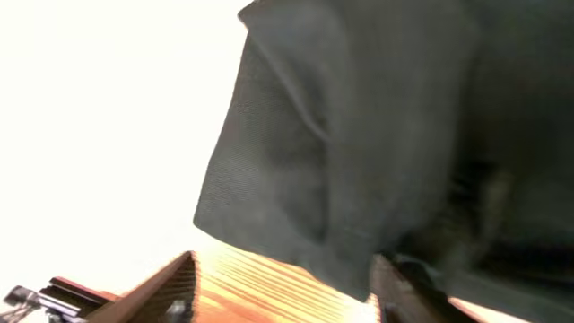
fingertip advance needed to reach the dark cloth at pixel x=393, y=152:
0.06m.
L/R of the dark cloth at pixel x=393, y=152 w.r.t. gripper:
Right.
